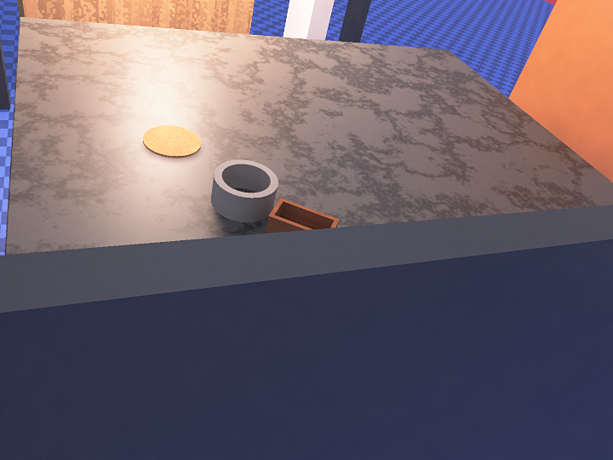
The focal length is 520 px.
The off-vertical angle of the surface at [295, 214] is 0°.
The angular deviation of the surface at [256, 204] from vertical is 0°.
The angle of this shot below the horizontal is 39°.
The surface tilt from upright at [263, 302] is 0°.
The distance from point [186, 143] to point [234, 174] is 14.2 centimetres.
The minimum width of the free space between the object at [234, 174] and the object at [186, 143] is 9.6 centimetres.
